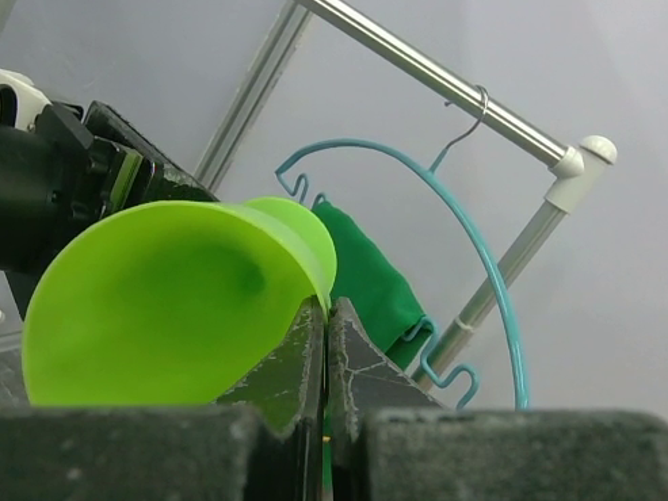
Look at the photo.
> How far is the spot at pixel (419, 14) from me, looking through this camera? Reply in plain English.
The spot at pixel (419, 14) is at a depth of 27.3 inches.
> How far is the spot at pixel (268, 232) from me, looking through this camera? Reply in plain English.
The spot at pixel (268, 232) is at a depth of 5.1 inches.
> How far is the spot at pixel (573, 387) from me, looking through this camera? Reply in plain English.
The spot at pixel (573, 387) is at a depth of 24.3 inches.
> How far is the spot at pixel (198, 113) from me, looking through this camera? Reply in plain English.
The spot at pixel (198, 113) is at a depth of 30.2 inches.
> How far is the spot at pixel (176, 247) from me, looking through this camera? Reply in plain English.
The spot at pixel (176, 247) is at a depth of 6.2 inches.
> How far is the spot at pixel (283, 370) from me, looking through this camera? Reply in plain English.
The spot at pixel (283, 370) is at a depth of 3.6 inches.
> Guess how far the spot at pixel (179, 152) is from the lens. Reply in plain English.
The spot at pixel (179, 152) lies at roughly 31.0 inches from the camera.
